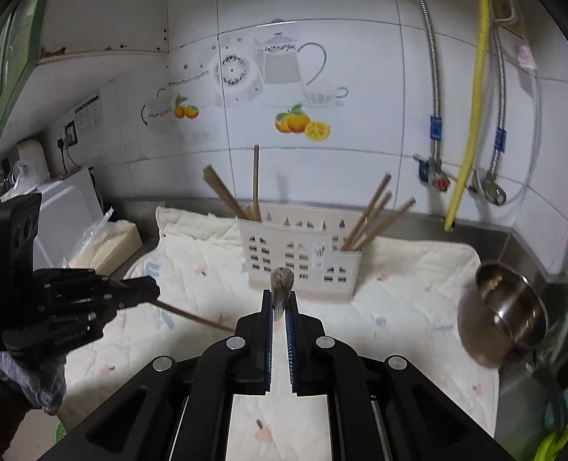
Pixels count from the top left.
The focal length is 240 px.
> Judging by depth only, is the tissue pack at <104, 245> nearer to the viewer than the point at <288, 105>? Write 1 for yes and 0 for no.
0
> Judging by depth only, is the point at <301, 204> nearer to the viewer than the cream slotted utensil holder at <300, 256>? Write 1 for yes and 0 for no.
0
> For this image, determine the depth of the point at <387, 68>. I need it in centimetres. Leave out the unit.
29.9
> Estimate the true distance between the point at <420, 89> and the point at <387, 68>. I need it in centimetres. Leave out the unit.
6.7
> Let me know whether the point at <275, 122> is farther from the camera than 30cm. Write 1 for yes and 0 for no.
1
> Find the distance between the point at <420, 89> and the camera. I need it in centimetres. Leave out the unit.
30.0
